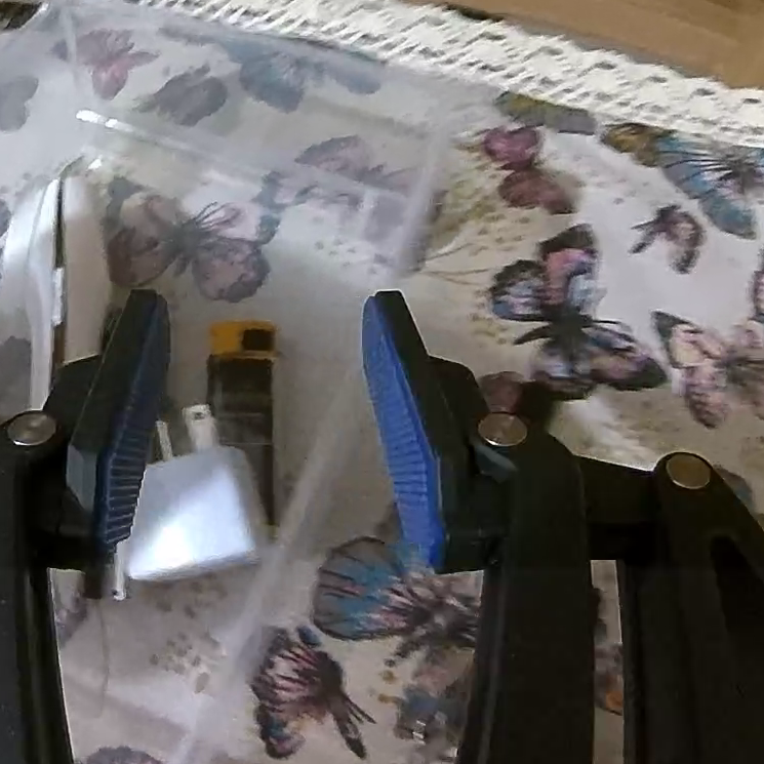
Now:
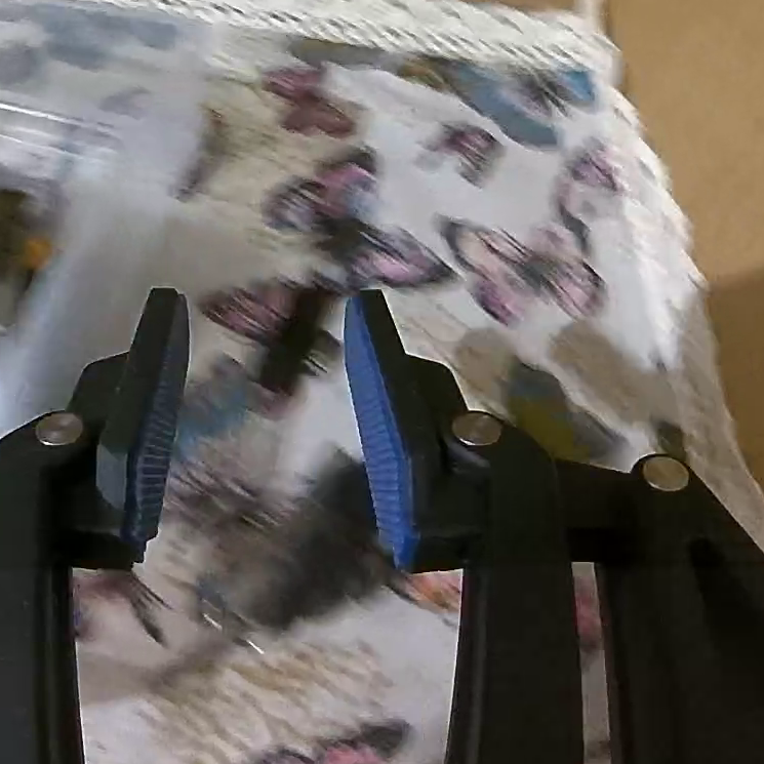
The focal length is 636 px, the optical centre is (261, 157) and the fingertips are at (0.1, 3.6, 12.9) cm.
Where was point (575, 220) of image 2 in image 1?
out of view
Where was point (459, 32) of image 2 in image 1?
[660, 99]
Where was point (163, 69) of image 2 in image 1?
[367, 118]
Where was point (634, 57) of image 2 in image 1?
out of view
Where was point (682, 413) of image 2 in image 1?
out of view
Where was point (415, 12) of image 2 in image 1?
[618, 74]
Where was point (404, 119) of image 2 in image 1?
[616, 196]
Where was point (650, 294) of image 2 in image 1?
out of view
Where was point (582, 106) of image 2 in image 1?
out of view
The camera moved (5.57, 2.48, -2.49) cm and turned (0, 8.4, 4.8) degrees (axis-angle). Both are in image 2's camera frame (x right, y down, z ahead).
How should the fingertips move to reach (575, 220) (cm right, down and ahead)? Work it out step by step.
Match in image 1: out of view, so can't triangulate
Depth ≈ 26.9 cm
Right of the camera ≈ 14.7 cm
Down from the camera ≈ 3.0 cm
From the fingertips = (right, down, depth) - fingertips = (14.7, 3.0, 26.9) - (0.1, 3.6, 12.9) = (14.6, -0.6, 14.0) cm
Between the fingers? no
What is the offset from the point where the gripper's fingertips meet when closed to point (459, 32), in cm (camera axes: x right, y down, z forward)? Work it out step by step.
Match in image 1: (660, 99)
Lens distortion: too large to triangulate
Depth ≈ 34.1 cm
Right of the camera ≈ 11.2 cm
Down from the camera ≈ -7.0 cm
From the fingertips = (right, down, depth) - fingertips = (11.2, -7.0, 34.1) - (0.1, 3.6, 12.9) = (11.1, -10.6, 21.2) cm
Between the fingers? no
